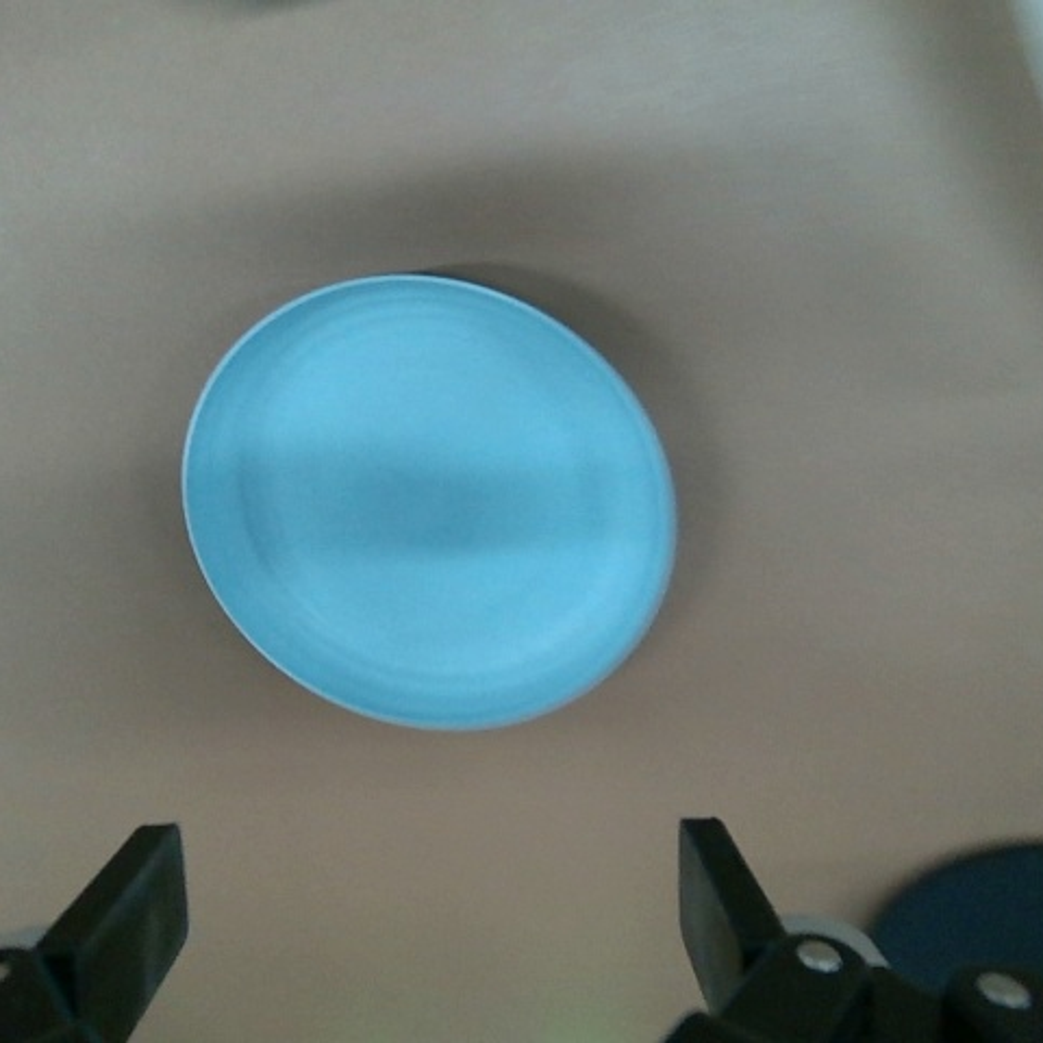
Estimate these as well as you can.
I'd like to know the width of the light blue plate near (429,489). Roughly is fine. 21 cm
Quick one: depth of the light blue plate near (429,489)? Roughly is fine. 36 cm
